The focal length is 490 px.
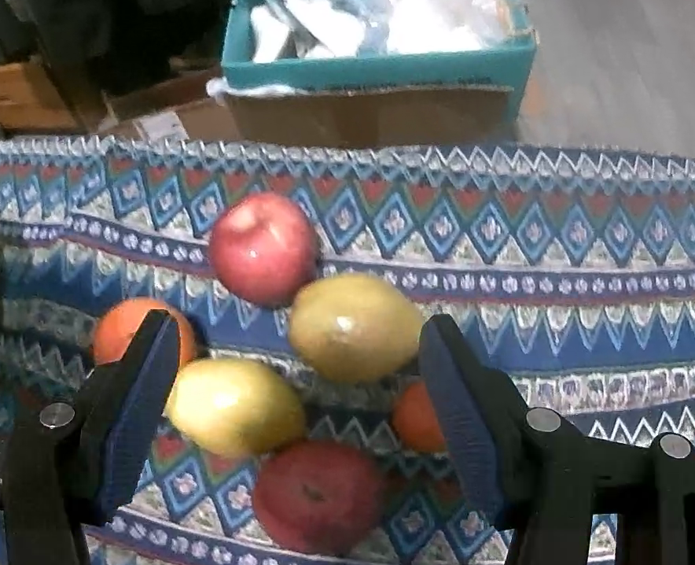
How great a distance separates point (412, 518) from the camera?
0.28 meters

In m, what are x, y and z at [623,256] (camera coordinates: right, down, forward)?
(0.214, -0.012, 0.332)

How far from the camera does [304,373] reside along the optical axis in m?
0.32

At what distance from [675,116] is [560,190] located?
0.82 meters

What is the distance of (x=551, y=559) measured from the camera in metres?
0.05

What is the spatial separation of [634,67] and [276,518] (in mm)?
1187

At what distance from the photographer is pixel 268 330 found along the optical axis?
0.34 m

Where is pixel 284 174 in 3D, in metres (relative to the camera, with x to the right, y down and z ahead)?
(-0.047, -0.082, 0.360)

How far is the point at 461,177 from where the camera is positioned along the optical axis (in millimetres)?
353

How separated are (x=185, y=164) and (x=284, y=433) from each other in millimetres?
232

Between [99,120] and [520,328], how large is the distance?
3.177 ft

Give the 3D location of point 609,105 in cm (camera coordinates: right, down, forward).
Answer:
(57.7, -35.0, 88.7)

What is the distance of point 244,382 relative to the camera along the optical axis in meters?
0.26

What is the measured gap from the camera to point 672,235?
1.067ft

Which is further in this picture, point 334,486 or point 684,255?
point 684,255

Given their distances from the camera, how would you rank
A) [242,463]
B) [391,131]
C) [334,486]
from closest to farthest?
[334,486]
[242,463]
[391,131]

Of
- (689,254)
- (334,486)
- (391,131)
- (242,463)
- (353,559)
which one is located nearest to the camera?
(334,486)

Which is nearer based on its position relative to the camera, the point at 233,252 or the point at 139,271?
the point at 233,252

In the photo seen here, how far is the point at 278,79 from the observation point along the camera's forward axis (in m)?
0.48

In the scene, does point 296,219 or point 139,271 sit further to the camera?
point 139,271

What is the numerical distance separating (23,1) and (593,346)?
782 mm

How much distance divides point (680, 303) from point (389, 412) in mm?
234

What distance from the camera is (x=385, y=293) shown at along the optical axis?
0.28m
